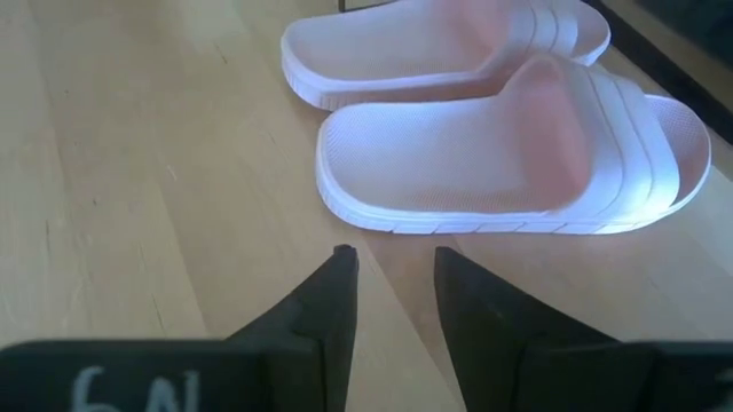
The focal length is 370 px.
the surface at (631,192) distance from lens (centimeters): 19.5
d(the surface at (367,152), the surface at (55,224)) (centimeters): 17.2
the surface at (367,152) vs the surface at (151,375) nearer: surface at (151,375)
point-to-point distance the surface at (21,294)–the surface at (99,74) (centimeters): 15.2
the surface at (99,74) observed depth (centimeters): 25.3
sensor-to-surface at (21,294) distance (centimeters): 18.0
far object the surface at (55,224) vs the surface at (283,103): surface at (283,103)
